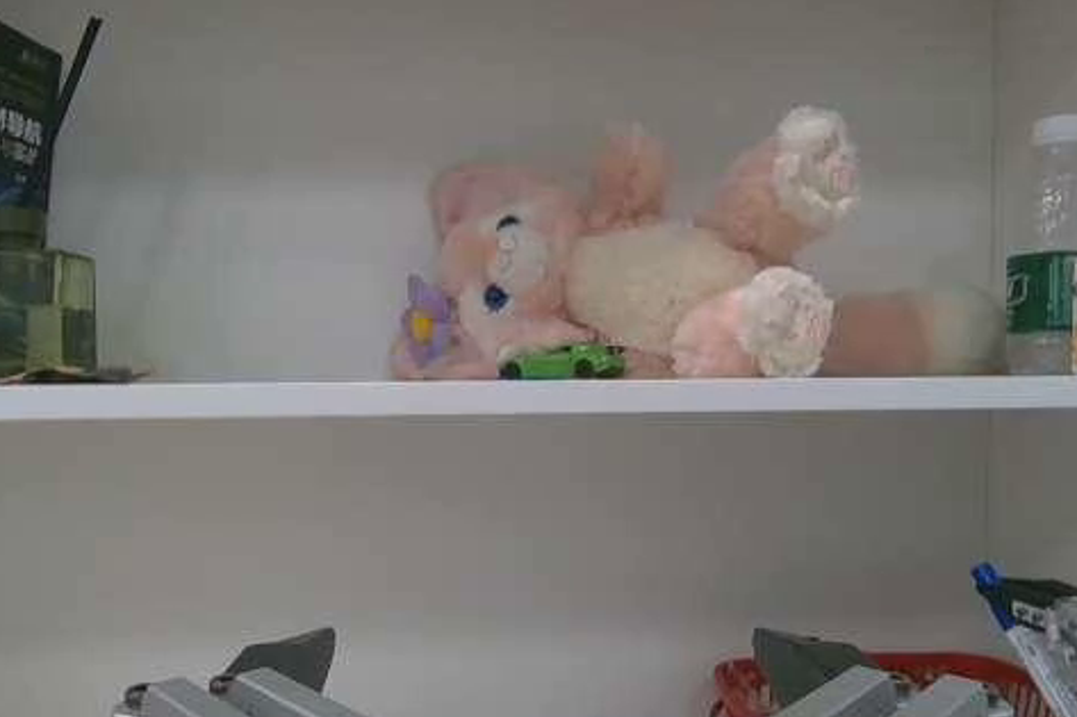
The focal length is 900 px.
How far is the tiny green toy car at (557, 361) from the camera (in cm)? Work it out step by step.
Real size ≈ 7.4 cm
Edges: (508, 361), (625, 361)
Size in pixels = 625 - 508 = 117 px
Distance = focal length · real size / size in pixels = 900 · 7.4 / 117 = 56.9 cm
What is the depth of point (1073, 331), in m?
0.590
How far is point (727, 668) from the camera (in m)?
0.719
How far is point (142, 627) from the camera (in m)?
0.717
